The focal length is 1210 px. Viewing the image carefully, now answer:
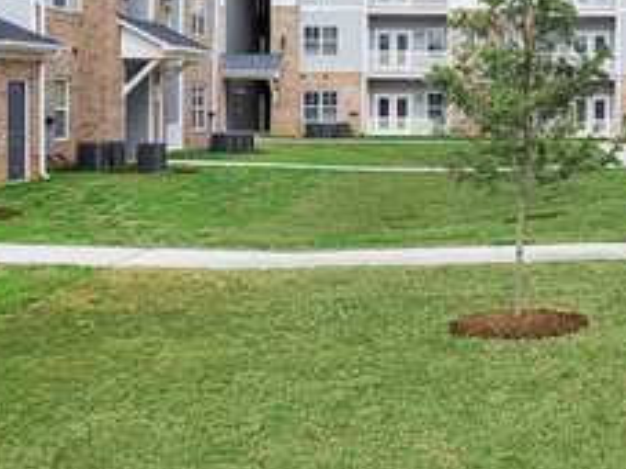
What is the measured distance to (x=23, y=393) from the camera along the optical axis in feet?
29.0

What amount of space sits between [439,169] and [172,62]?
8.99 metres

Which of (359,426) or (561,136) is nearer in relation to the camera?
(359,426)

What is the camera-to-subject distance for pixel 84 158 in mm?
32902

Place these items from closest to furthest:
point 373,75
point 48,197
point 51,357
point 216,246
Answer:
point 51,357 < point 216,246 < point 48,197 < point 373,75

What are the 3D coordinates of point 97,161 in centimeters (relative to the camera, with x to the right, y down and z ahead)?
(-547, -194, 3267)

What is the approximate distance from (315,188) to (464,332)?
685 inches

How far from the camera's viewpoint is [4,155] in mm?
27495

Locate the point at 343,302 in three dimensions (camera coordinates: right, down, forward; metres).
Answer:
(0.31, 0.64, 11.89)

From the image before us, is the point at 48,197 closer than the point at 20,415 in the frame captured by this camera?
No

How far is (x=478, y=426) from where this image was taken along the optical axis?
7.35 metres

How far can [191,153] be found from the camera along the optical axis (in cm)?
4241

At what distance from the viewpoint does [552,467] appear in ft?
21.2

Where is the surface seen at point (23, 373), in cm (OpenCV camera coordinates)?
(-208, 100, 947)

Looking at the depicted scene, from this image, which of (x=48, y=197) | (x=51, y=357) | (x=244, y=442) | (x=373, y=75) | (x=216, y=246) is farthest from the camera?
(x=373, y=75)

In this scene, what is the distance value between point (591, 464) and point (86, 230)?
1352 cm

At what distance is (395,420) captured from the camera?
7573mm

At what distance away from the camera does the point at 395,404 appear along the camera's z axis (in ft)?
26.1

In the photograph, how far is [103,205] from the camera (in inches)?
911

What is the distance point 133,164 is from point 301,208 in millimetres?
11865

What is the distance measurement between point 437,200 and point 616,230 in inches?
304

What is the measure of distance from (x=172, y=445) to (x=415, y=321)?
387cm

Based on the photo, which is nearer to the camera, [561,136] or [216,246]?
[561,136]
